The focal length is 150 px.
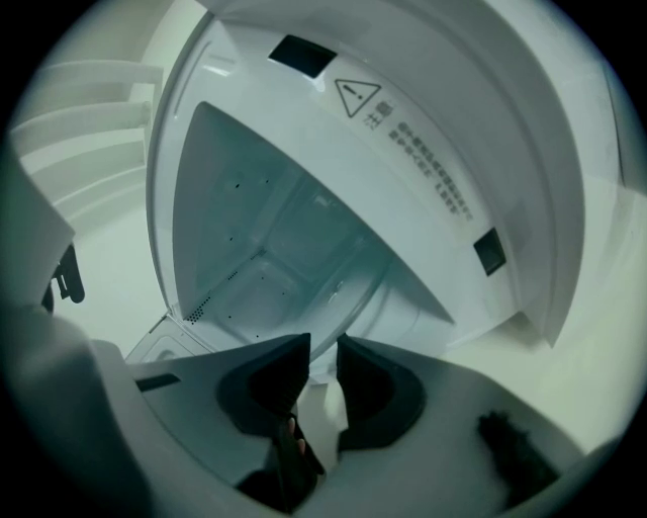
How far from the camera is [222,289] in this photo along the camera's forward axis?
26.0cm

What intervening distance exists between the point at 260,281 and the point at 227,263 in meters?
0.101

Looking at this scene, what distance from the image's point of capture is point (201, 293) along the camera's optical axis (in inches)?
8.27

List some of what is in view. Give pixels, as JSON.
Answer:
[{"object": "triangular warning label", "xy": [358, 98]}]

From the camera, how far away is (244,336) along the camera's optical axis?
0.822ft

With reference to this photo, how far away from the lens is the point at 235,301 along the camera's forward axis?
274 millimetres

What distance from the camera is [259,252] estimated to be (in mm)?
369

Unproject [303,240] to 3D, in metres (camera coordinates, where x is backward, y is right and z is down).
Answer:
(-0.352, -0.052, -0.047)

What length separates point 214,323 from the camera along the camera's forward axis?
215mm

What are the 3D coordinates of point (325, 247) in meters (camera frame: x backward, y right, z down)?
(-0.349, -0.002, -0.030)

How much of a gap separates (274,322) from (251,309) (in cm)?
5.8

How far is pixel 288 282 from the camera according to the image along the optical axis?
0.391 metres

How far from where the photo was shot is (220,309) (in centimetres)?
24.1

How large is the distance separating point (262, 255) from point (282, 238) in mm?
72
